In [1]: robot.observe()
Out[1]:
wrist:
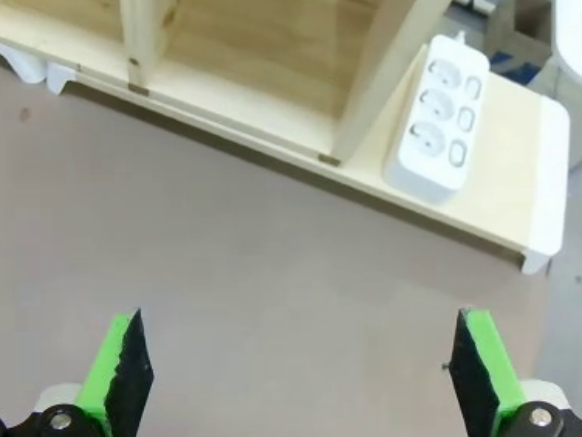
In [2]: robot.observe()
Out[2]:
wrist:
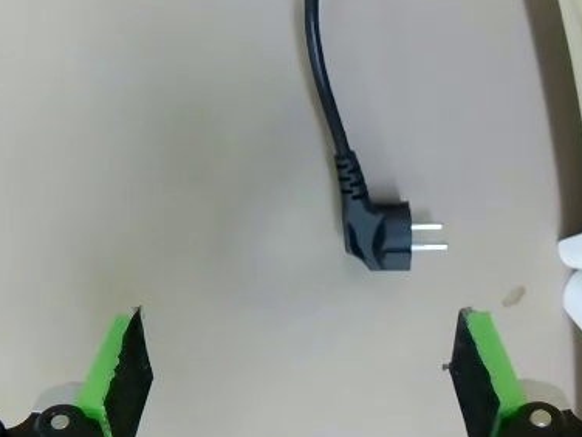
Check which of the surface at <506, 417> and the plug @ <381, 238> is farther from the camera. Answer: The plug @ <381, 238>
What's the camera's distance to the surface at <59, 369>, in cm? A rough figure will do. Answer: 29 centimetres
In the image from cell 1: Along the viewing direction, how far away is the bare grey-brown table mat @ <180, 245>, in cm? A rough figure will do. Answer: 52 centimetres
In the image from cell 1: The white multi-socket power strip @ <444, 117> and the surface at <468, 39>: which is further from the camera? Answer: The surface at <468, 39>
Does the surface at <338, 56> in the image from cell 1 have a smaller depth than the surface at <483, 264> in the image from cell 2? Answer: No
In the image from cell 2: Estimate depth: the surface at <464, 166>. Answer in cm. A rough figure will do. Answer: 30 centimetres
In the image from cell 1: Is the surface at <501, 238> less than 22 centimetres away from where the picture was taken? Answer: No
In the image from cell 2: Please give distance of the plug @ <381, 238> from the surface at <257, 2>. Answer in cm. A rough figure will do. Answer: 13 centimetres
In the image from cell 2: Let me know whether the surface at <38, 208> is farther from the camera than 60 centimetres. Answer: No
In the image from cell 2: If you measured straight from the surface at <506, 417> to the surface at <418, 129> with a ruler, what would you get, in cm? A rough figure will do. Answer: 21 centimetres
